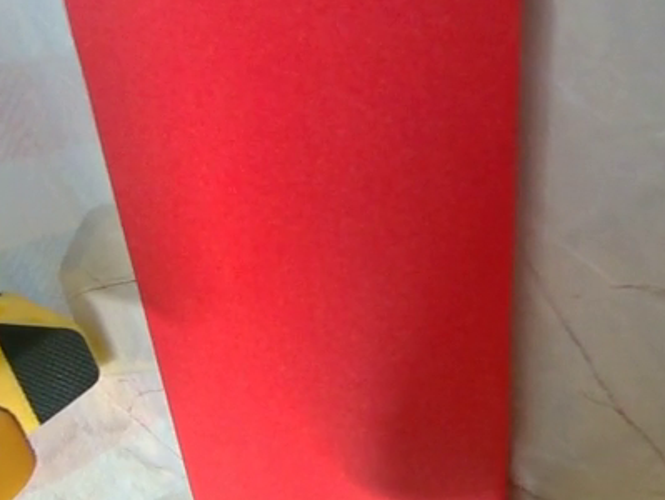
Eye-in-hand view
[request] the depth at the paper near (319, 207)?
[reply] 9.4 centimeters.
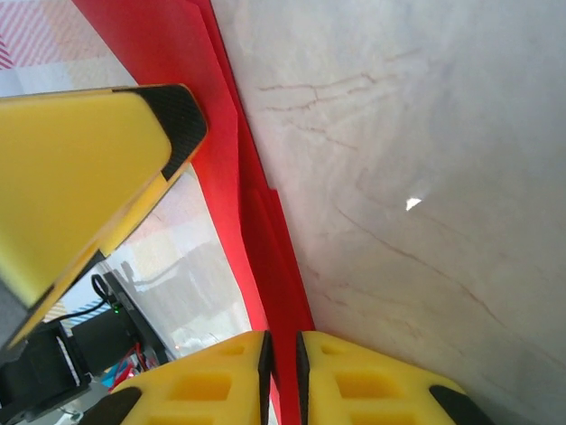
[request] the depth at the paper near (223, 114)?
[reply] 8.9 centimeters.
